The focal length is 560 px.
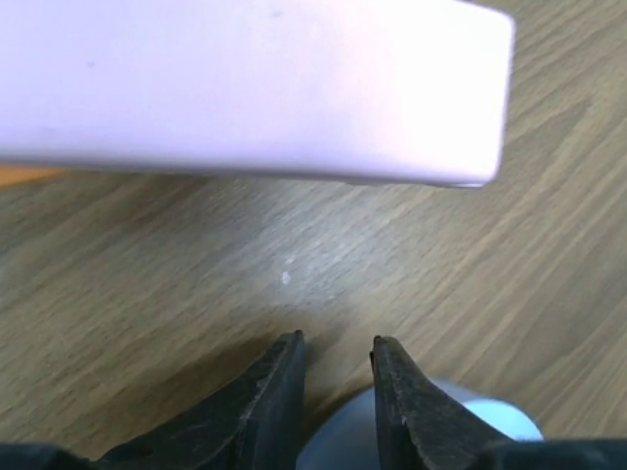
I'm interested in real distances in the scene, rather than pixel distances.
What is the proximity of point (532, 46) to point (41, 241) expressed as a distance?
0.166 m

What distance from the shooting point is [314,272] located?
0.521 feet

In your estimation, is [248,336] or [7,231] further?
[248,336]

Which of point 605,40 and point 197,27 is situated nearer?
point 197,27

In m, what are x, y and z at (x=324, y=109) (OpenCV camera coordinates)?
(0.002, -0.016, 0.075)

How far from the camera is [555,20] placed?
7.80 inches

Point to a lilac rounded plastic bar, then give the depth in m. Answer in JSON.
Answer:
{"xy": [187, 65], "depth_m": 0.066}

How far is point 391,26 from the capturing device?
0.078 m

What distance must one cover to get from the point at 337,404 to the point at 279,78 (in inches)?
4.61

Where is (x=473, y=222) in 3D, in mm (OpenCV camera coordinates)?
(54, -4, 185)

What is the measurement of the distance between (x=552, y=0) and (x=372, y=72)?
0.155 metres

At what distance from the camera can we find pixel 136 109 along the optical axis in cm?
6.4

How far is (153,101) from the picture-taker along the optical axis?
0.212 ft

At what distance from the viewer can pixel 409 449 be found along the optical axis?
0.073 metres

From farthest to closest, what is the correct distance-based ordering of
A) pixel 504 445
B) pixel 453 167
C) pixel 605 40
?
1. pixel 605 40
2. pixel 453 167
3. pixel 504 445

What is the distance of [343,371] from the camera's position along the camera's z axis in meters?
0.165

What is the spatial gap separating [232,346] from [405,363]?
52 mm

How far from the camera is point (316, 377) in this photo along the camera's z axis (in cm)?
16.1
